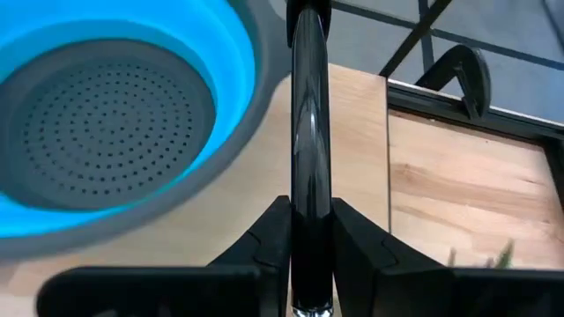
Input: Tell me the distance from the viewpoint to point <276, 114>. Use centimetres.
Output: 23.4 cm
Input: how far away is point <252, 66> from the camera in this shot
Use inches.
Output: 6.6 in
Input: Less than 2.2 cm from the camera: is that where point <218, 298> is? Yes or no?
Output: no
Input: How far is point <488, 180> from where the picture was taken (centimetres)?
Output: 30.0 cm
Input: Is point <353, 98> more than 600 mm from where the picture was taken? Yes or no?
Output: no
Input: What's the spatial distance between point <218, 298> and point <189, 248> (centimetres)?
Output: 15.8 cm
